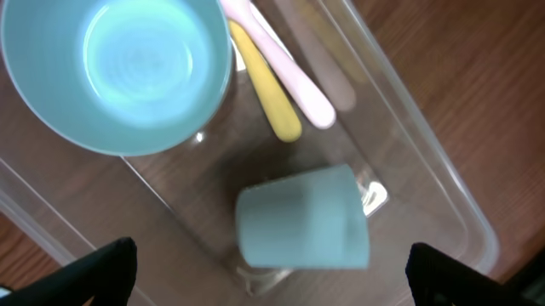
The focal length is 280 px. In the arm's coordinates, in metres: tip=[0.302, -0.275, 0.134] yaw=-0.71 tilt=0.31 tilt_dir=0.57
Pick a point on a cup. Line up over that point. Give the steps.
Cup: pixel (301, 221)
Going straight down, the gripper lands at: (256, 167)
Error right in the picture ≈ 0.024 m
Error up in the picture ≈ -0.017 m
Picture right, in the arm's axes = (cos(yaw), sin(yaw)) = (cos(-0.71), sin(-0.71)) = (0.758, -0.652)
Picture up, in the arm's axes = (-sin(yaw), cos(yaw)) = (0.652, 0.758)
Move = error right × picture right + error up × picture up = 0.024 × (0.758, -0.652) + (-0.017) × (0.652, 0.758) = (0.007, -0.029) m
Target = tip + move = (0.302, -0.275) + (0.007, -0.029) = (0.309, -0.304) m
Length of the move = √(0.007² + (-0.029)²) = 0.030 m
Lined up to begin with (within 0.02 m)? 0.030 ≥ 0.02, so no
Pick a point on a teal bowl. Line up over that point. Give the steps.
Teal bowl: pixel (117, 63)
Going straight down, the gripper lands at: (256, 167)
Error right in the picture ≈ -0.100 m
Error up in the picture ≈ 0.081 m
Picture right, in the arm's axes = (cos(yaw), sin(yaw)) = (cos(-0.71), sin(-0.71)) = (0.758, -0.652)
Picture up, in the arm's axes = (-sin(yaw), cos(yaw)) = (0.652, 0.758)
Move = error right × picture right + error up × picture up = -0.100 × (0.758, -0.652) + 0.081 × (0.652, 0.758) = (-0.023, 0.127) m
Target = tip + move = (0.302, -0.275) + (-0.023, 0.127) = (0.279, -0.148) m
Length of the move = √((-0.023)² + 0.127²) = 0.129 m
Lined up to begin with (within 0.02 m)? 0.129 ≥ 0.02, so no
